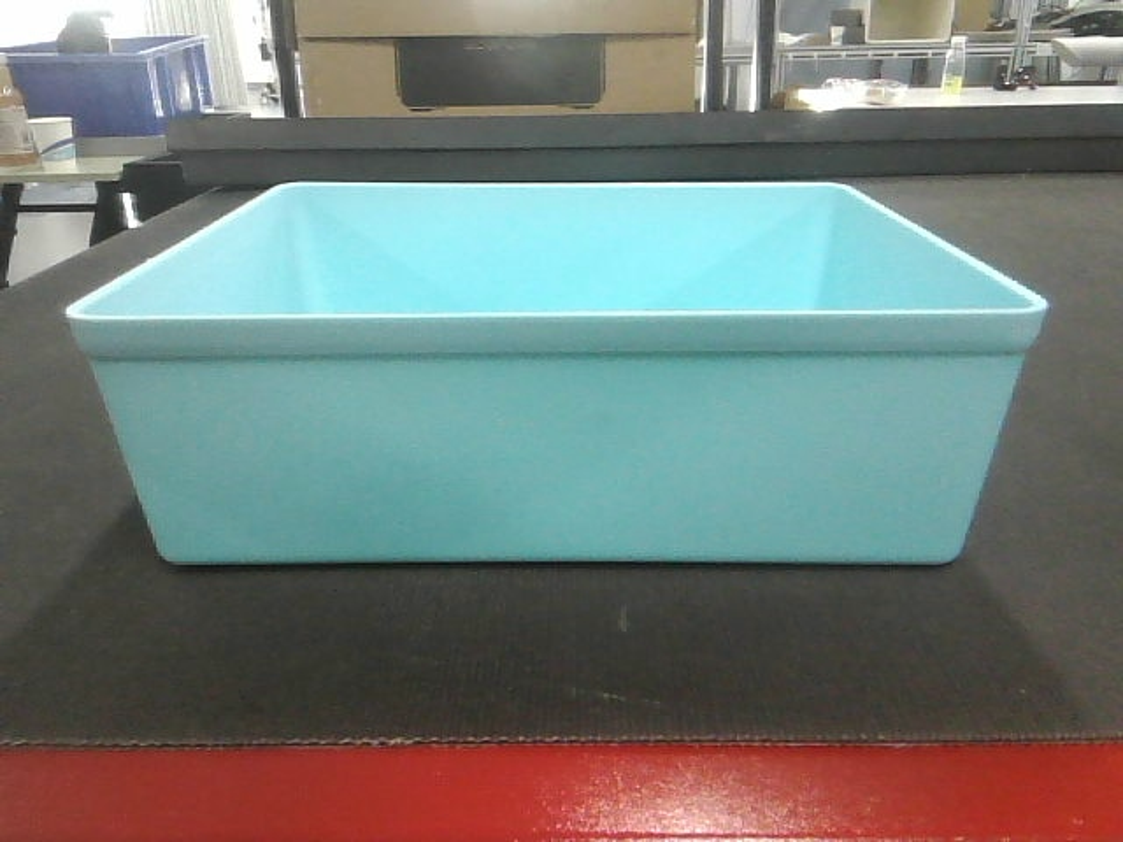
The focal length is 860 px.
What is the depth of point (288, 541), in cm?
31.5
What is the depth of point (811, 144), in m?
1.04
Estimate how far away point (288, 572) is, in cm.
32.2
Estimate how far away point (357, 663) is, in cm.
27.7
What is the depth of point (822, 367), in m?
0.28
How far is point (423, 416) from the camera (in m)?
0.29
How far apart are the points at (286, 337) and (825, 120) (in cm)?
92.2
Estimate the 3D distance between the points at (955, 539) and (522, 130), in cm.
85.6
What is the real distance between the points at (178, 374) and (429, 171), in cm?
85.0
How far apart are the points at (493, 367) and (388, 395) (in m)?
0.04
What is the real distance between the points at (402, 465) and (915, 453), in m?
0.18
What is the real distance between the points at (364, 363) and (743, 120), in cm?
86.7
